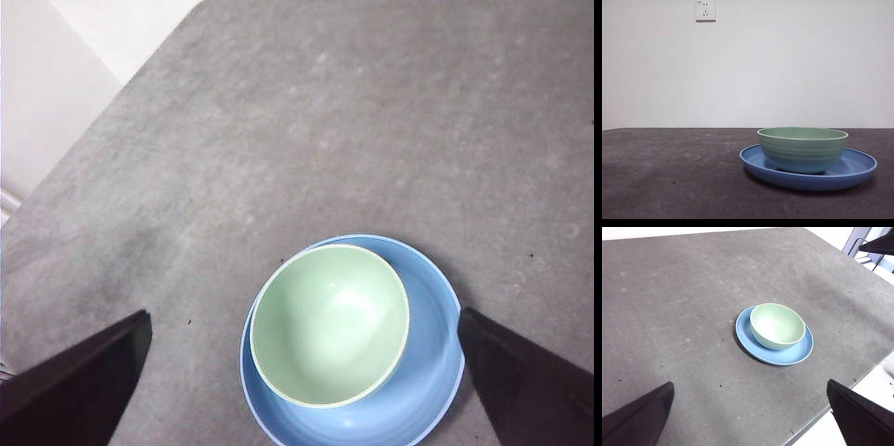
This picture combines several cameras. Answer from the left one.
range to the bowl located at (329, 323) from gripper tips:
28.2 centimeters
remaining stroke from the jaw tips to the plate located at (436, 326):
19.7 centimeters
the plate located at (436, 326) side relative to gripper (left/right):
right
